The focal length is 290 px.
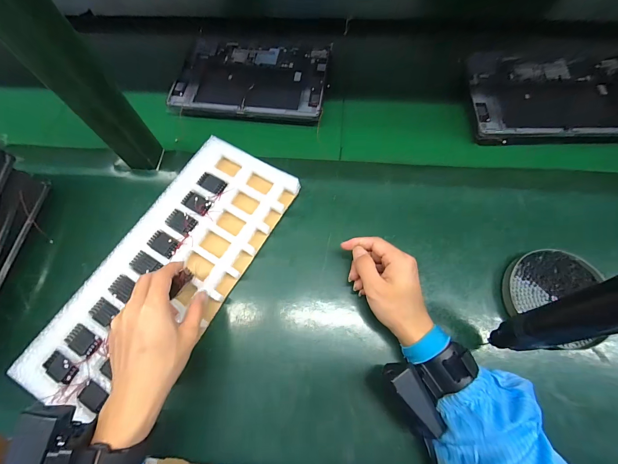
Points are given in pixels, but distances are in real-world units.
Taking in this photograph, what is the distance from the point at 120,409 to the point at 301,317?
19.2 centimetres

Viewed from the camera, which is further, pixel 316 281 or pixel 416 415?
pixel 316 281

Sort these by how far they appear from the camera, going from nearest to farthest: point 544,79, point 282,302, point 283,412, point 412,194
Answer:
point 283,412 → point 282,302 → point 412,194 → point 544,79

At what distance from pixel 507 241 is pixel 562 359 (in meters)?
0.145

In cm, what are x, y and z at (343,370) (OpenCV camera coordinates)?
(4.1, 16.1, 33.6)

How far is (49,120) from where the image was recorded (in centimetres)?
50.6

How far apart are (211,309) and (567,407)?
419mm

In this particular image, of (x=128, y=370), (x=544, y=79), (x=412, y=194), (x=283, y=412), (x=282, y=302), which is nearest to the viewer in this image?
(x=128, y=370)

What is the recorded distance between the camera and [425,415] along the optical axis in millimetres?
273

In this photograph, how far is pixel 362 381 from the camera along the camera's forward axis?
331 mm

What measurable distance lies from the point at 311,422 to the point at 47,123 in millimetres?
638

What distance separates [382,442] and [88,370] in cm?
33.2

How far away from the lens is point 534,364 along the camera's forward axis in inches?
13.11

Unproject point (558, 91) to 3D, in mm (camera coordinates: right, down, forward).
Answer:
(392, -221, 453)

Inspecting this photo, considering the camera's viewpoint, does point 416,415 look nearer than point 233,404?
Yes

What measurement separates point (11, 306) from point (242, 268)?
1.014 feet

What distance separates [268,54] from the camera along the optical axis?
51.5cm

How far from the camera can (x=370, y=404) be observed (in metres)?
0.322

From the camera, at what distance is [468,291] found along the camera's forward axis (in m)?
0.360

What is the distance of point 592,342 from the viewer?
321 mm

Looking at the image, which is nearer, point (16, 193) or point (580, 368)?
point (580, 368)

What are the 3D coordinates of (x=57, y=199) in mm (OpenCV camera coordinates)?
(-372, -48, 427)

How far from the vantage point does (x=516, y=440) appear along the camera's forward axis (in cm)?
24.6
